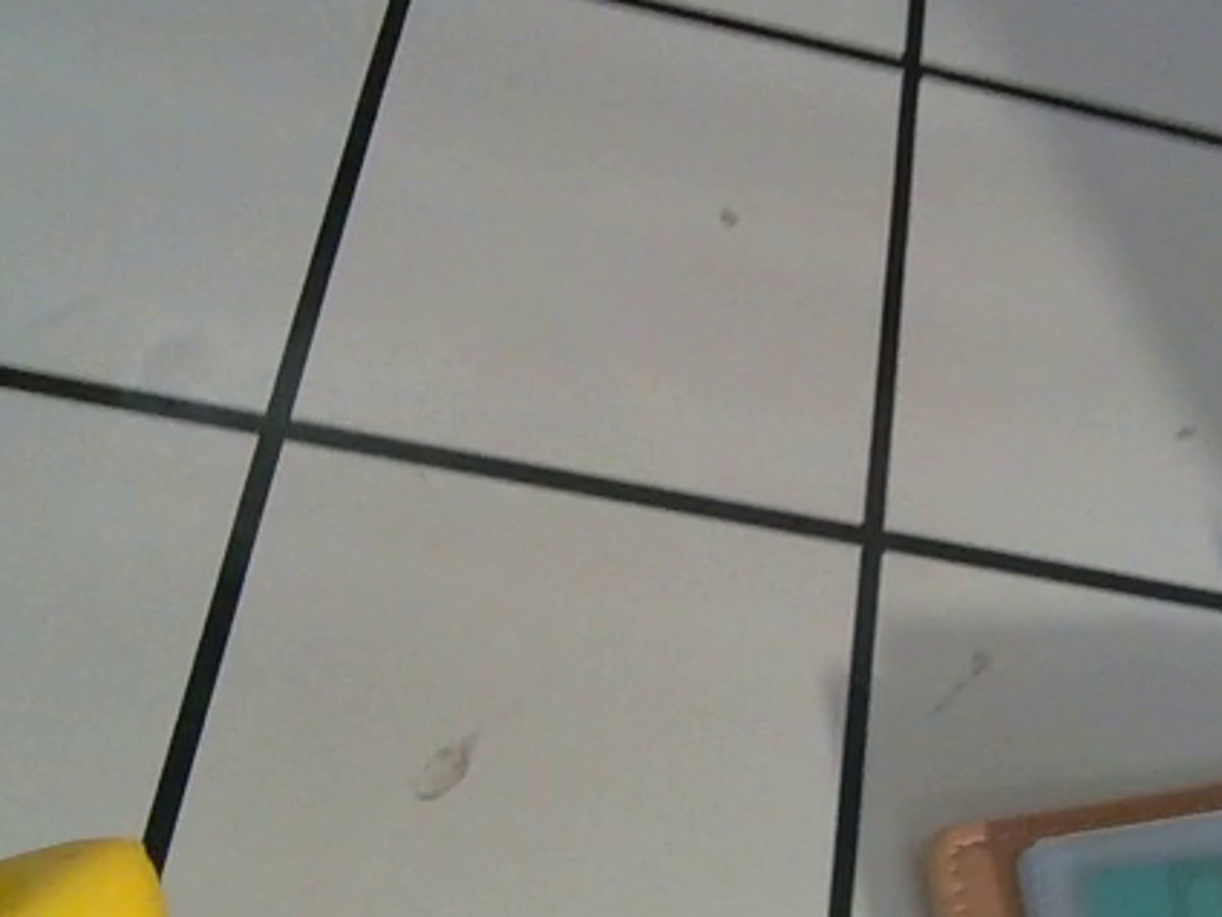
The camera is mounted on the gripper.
The real width of the tile at pixel 612,269 is roughly 9.4 cm.
Judging by eye, the tile at pixel 612,269 is 20.2 cm from the camera.
